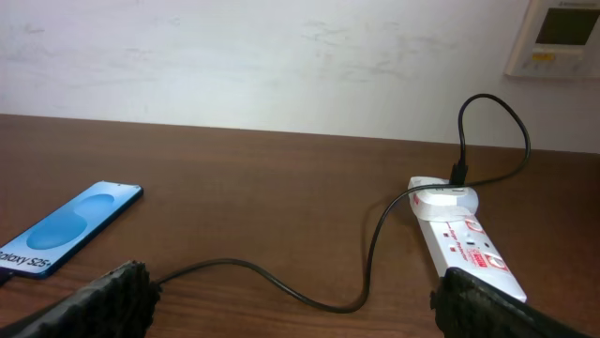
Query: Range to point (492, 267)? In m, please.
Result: 0.294 metres
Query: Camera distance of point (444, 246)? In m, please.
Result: 0.318 metres
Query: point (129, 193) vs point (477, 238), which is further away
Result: point (129, 193)
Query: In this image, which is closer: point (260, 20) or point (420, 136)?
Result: point (260, 20)
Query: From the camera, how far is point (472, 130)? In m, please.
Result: 0.603 metres
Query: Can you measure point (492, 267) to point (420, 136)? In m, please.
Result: 0.365 metres
